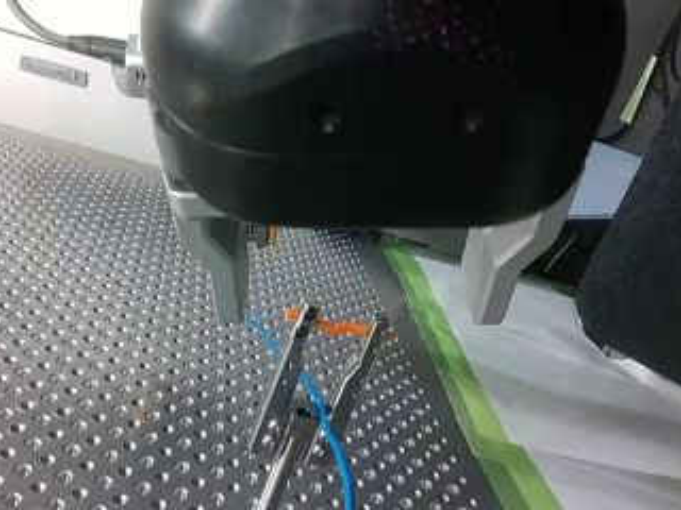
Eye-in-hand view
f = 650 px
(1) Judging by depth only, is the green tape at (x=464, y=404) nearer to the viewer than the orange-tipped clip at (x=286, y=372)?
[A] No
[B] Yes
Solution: [A]
